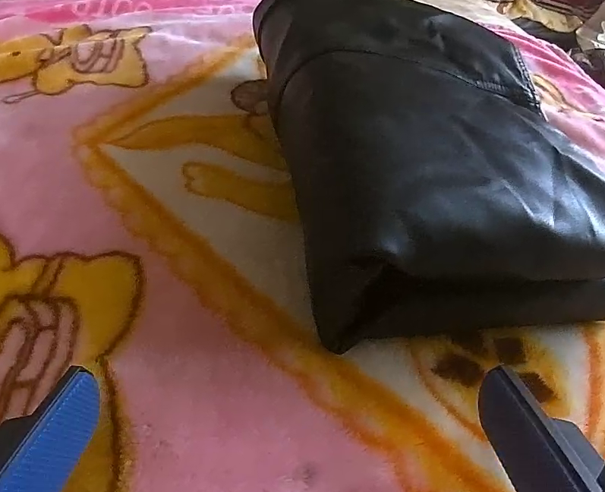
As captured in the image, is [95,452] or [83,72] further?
[83,72]

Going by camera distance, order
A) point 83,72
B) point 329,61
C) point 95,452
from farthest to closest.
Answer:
1. point 83,72
2. point 329,61
3. point 95,452

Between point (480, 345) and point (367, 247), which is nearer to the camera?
point (367, 247)

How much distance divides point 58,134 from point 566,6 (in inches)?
74.90

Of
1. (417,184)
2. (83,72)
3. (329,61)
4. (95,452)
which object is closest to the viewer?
(95,452)

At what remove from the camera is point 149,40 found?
1.494ft

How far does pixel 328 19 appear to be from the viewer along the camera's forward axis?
0.31 meters

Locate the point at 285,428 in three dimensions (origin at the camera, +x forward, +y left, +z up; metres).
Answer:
(0.185, 0.007, -0.076)

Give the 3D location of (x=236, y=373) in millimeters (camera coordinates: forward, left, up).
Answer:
(204, 29, -57)

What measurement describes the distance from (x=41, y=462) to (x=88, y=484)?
0.10 metres

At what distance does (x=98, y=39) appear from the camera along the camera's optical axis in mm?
471

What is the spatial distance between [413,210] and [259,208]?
126 millimetres

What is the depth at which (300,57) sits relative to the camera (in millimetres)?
284

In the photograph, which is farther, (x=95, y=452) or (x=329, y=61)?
(x=329, y=61)

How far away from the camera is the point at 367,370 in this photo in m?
0.22

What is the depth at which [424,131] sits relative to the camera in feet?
0.74

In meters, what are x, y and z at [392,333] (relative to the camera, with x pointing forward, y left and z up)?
(0.232, -0.046, -0.044)

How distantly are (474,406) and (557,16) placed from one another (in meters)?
1.85

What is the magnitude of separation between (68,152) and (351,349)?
23.9 centimetres

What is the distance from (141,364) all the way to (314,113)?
15.4 cm

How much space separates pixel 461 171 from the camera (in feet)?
0.69

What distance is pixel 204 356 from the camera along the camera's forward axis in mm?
208

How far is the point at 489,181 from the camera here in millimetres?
211
